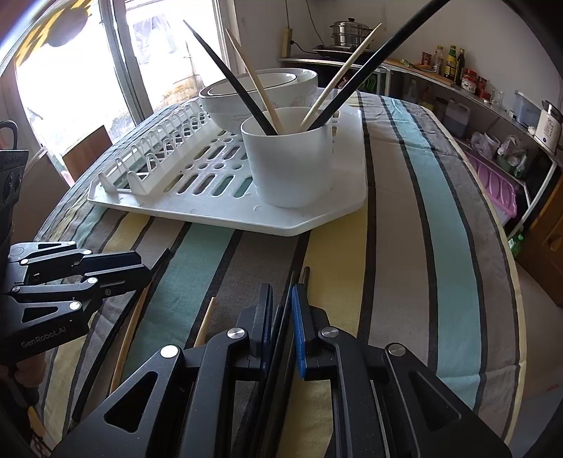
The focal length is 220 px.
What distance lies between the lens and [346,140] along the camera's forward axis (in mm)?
225

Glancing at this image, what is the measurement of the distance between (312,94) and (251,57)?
1236 mm

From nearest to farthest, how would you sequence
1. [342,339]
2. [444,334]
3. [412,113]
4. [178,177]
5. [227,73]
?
[342,339] < [444,334] < [227,73] < [178,177] < [412,113]

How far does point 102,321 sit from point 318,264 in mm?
190

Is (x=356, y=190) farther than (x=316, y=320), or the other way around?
(x=356, y=190)

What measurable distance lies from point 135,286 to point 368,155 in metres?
0.267

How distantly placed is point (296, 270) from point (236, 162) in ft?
0.475

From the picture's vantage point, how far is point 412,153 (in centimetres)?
22.9

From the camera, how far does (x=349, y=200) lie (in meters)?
0.156

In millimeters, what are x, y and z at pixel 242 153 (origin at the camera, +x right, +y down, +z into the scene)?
(-44, -98, 242)

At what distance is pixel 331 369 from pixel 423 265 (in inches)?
4.80

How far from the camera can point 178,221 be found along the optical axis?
0.189 metres

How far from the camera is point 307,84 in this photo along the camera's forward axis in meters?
0.196

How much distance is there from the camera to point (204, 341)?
12.0 cm

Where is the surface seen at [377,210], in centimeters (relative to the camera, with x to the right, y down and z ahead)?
(8.5, -2.3, 17.5)

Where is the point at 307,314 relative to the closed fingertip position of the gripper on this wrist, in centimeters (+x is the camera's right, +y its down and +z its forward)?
(1.1, -0.3, -4.0)

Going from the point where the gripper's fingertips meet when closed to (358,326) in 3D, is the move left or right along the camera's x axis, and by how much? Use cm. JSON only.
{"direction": "right", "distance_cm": 4.7}

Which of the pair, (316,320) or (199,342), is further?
(199,342)

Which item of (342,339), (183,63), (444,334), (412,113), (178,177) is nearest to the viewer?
(342,339)

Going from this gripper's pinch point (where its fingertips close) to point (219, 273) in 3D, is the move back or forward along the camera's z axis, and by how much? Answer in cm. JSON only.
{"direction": "forward", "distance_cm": 2.3}

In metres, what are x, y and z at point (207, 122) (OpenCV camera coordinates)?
(-0.113, -0.179, 0.292)

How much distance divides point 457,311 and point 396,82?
1305 millimetres

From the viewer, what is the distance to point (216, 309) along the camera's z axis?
135 millimetres

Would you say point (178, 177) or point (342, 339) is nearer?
point (342, 339)

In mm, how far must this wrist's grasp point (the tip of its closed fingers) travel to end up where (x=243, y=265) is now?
40

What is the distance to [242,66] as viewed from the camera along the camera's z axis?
1.020 m

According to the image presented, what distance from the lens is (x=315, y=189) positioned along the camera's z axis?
0.158m
